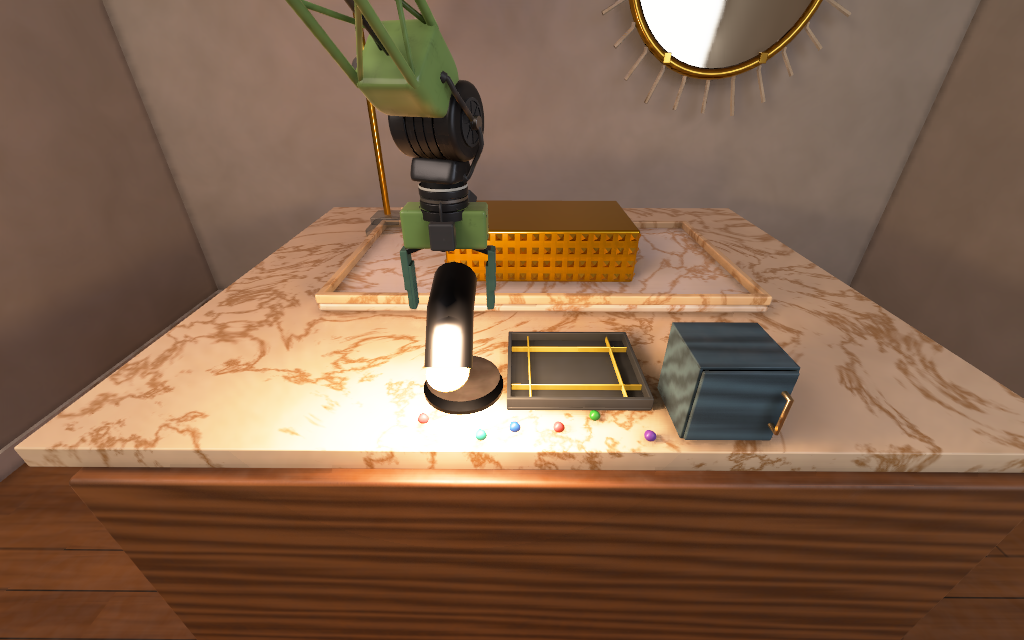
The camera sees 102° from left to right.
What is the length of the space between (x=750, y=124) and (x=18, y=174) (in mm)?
3231

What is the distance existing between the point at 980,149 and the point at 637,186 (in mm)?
1501

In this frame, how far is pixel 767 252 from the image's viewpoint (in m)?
1.51

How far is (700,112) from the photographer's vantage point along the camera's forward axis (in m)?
2.15

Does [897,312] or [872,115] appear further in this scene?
[897,312]

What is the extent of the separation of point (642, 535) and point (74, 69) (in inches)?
110.59

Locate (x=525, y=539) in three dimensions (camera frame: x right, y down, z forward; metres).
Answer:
(0.026, 0.422, 0.803)

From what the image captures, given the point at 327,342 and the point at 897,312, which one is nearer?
the point at 327,342

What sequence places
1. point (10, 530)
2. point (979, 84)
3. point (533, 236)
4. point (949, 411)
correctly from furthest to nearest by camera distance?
point (979, 84) > point (10, 530) > point (533, 236) > point (949, 411)

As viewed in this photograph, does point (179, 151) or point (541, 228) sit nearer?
point (541, 228)

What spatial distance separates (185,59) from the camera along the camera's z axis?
205.0 cm

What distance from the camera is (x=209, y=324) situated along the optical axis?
108.2 centimetres

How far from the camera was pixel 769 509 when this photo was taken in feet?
2.46

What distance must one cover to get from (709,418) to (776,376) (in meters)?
0.12

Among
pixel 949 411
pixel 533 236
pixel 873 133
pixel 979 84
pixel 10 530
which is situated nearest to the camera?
pixel 949 411

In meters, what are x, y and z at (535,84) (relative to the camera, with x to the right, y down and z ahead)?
(0.118, -1.181, 2.094)

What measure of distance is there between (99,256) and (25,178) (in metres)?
0.39

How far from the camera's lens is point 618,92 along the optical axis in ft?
6.92

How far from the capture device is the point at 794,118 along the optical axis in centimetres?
216.5

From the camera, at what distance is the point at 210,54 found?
6.689 feet

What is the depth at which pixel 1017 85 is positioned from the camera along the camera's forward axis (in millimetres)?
1769

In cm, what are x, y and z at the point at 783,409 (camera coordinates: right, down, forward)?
(43.7, 14.4, 67.3)

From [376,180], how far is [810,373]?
2.20m
